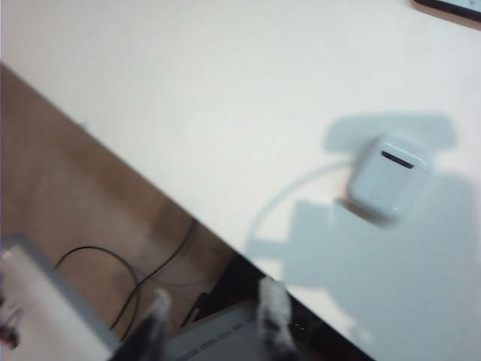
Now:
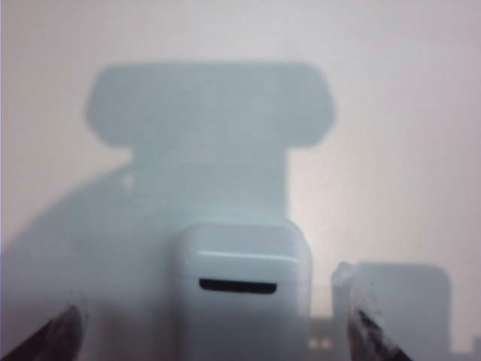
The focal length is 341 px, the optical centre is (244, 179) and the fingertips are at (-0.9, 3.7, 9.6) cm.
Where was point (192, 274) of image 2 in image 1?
[380, 148]
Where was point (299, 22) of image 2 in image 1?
out of view
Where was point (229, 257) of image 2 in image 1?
[398, 149]
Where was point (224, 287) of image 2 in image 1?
[390, 158]
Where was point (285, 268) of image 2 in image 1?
[419, 162]
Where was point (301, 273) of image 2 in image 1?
[425, 168]
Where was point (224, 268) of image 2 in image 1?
[394, 151]
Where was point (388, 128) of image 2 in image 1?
out of view
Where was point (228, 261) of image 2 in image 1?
[397, 150]
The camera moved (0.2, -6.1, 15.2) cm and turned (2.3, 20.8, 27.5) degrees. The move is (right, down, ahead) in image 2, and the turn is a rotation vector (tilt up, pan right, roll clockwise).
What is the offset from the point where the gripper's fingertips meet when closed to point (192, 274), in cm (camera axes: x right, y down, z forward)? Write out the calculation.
In image 1: (380, 148)
Lens distortion: small
With the camera's turn undone = (380, 148) rotated by (-2.3, -20.8, -27.5) degrees = (230, 136)
Shift in y = 136 - 274 = -138 px
Pixels from centre = 136 - 179 = -43 px
Depth = (focal length * move down - pixels from centre * move ahead) / shift = (341 * (-6.1) - (-43) * 15.2) / (-138) = (-2080.1 - (-653.6)) / (-138) = -1426.5 / (-138) = 10.3 cm
Right of the camera = (x - centre x) * depth / focal length = (192 - 244) * 10.3 / 341 = -1.6 cm
Down from the camera = (y - centre y) * depth / focal length = (274 - 179) * 10.3 / 341 = 2.9 cm
Offset = (right, down, depth) - fingertips = (-1.6, 2.9, 10.3) - (-0.9, 3.7, 9.6) = (-0.7, -0.8, 0.7) cm
Between the fingers? maybe
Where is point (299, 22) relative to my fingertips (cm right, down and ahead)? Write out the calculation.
In image 1: out of view, so can't triangulate
Depth by eye ≈ 11.4 cm
Right of the camera = (x - centre x) * depth / focal length = (299 - 244) * 11.4 / 341 = 1.8 cm
Down from the camera = (y - centre y) * depth / focal length = (22 - 179) * 11.4 / 341 = -5.2 cm
Offset = (right, down, depth) - fingertips = (1.8, -5.2, 11.4) - (-0.9, 3.7, 9.6) = (2.7, -8.9, 1.8) cm
Between the fingers? no
